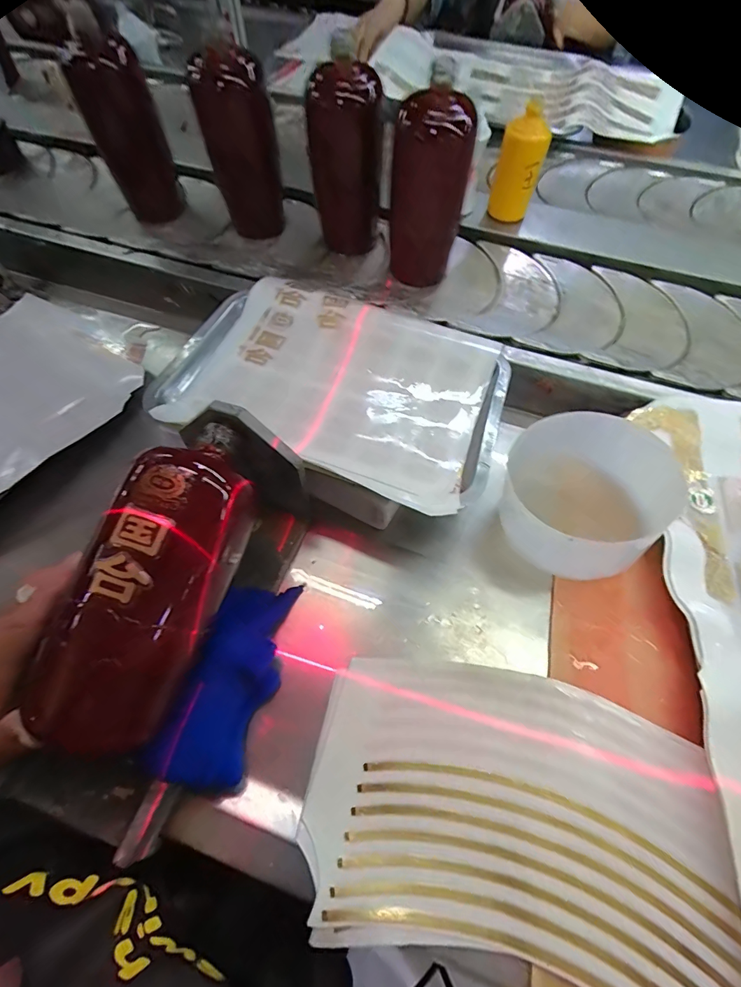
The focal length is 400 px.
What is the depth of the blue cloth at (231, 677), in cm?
28.1
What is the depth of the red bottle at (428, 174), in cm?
44.1
